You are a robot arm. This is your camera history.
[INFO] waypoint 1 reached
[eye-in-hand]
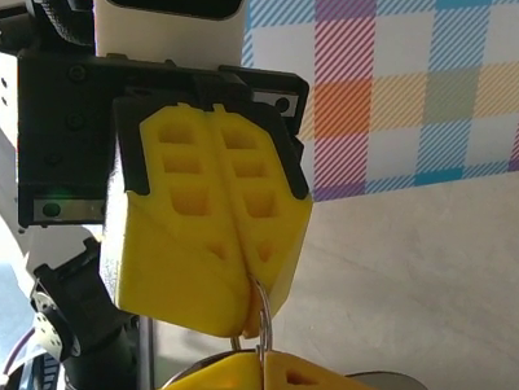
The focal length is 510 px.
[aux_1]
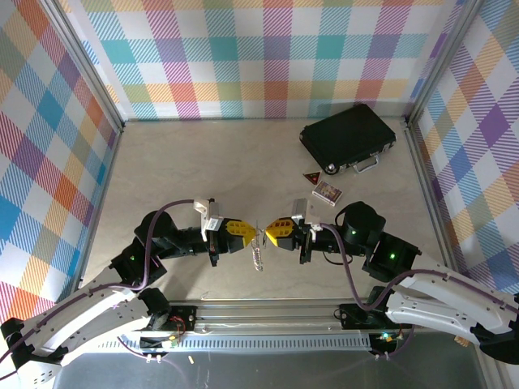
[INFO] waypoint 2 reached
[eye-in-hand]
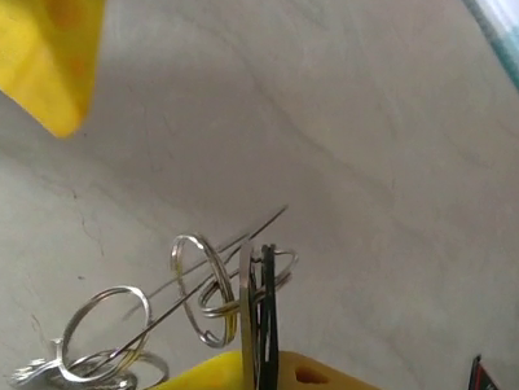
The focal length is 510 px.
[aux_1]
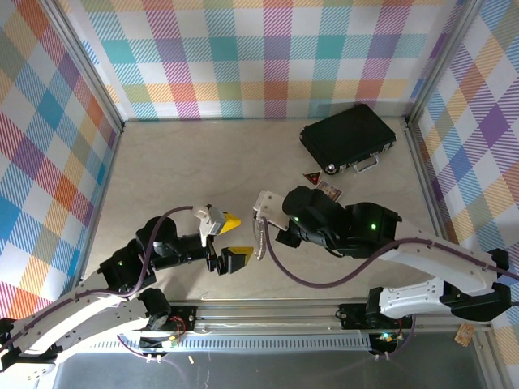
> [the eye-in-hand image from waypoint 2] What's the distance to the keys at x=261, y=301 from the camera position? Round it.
8 cm
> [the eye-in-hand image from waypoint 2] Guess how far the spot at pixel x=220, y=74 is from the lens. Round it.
49 cm
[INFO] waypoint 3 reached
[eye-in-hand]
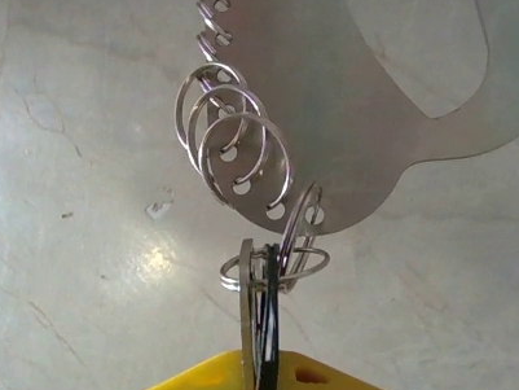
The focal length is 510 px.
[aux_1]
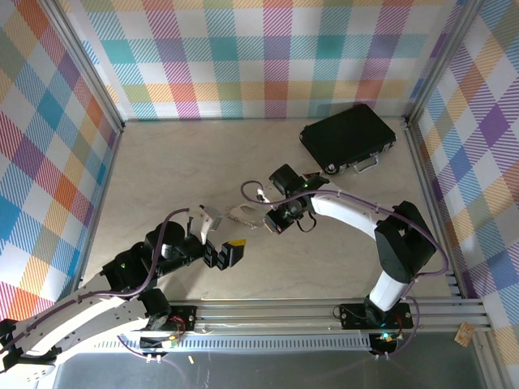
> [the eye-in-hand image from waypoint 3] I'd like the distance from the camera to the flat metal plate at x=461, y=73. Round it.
15 cm
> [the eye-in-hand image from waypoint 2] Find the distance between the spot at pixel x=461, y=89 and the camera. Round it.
61 cm
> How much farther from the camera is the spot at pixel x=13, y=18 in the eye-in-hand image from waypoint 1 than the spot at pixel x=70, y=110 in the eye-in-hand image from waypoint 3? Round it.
9 cm
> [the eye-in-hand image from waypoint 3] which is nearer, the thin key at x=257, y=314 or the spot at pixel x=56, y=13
The thin key at x=257, y=314
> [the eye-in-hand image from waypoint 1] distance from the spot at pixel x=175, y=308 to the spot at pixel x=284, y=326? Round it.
45 cm
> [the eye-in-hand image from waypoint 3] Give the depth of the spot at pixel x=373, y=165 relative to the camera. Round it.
15 cm
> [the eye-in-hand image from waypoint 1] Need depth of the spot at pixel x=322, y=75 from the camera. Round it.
72 cm
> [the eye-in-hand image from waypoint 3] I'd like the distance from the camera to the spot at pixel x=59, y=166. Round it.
19 cm
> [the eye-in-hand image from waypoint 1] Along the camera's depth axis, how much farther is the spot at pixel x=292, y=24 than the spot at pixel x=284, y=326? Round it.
12 cm
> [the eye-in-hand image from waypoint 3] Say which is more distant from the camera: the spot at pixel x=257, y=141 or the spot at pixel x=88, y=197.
The spot at pixel x=88, y=197
